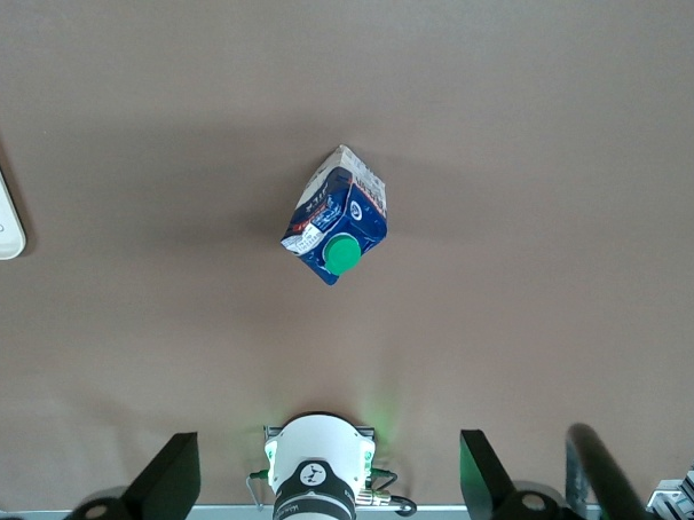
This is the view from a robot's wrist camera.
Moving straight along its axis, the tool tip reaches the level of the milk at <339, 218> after 22.3 cm.
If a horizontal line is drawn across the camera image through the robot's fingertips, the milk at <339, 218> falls above it.
